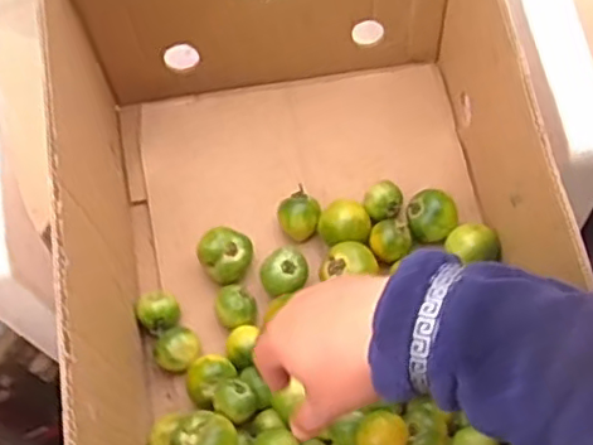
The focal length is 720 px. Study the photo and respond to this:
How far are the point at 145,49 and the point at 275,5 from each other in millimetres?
124

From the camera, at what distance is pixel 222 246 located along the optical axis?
631 mm

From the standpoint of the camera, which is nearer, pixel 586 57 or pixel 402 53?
pixel 586 57

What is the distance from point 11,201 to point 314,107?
280mm

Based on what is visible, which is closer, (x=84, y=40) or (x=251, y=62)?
(x=84, y=40)

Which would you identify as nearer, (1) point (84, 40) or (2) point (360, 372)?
(2) point (360, 372)

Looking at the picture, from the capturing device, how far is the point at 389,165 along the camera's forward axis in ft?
2.263

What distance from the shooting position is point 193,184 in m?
0.695

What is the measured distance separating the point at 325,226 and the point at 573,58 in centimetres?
27.2

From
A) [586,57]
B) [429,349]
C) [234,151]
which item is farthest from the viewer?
[234,151]

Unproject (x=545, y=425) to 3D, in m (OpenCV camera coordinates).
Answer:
(0.126, 0.102, 0.344)

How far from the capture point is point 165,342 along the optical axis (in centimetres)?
59.9

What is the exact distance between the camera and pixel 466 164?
0.684 meters

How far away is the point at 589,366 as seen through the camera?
332mm

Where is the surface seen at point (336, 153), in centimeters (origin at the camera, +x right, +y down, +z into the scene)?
(4.0, -6.4, 69.9)

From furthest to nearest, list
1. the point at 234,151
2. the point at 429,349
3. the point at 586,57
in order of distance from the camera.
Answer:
the point at 234,151 > the point at 586,57 > the point at 429,349

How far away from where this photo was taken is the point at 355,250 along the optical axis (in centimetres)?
61.8

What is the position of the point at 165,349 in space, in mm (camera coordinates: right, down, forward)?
(-104, 104, 596)

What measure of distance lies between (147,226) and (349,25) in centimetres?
26.7

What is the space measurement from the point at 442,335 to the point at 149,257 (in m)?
0.376

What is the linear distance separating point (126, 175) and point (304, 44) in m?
0.210

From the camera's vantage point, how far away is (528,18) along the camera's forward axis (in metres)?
0.691

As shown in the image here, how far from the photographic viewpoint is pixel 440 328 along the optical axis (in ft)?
1.156
